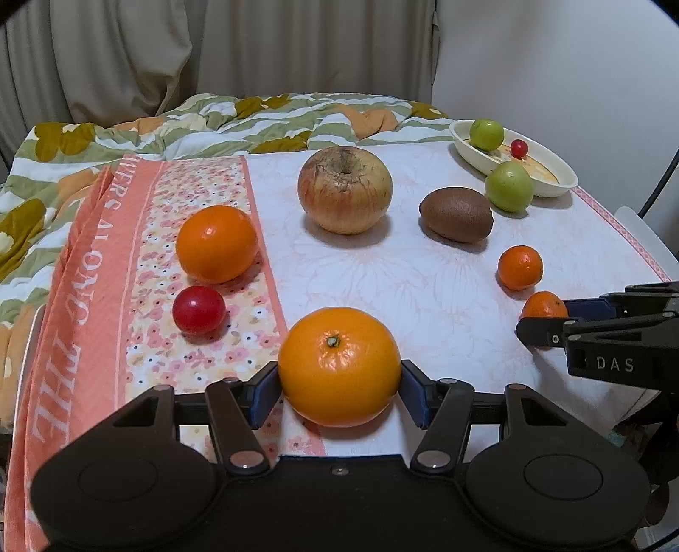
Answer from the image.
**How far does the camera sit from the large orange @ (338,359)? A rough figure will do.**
Its depth is about 13 cm.

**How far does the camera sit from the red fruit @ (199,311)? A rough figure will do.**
Its depth is about 17 cm.

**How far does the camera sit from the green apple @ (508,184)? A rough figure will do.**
Its depth is about 28 cm.

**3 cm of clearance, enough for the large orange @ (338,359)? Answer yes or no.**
no

